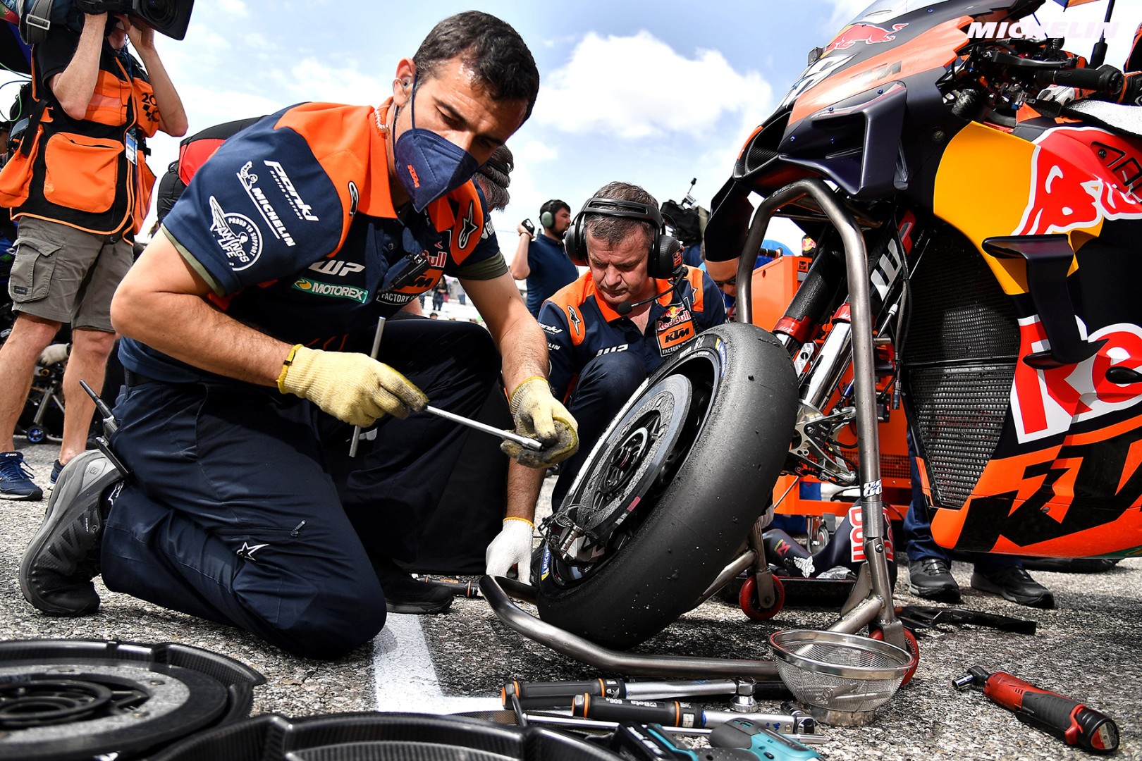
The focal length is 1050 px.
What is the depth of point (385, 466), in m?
1.96
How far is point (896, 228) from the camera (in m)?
1.63
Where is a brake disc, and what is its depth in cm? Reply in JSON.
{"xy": [624, 471], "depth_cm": 156.2}
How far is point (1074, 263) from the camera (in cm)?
149.8
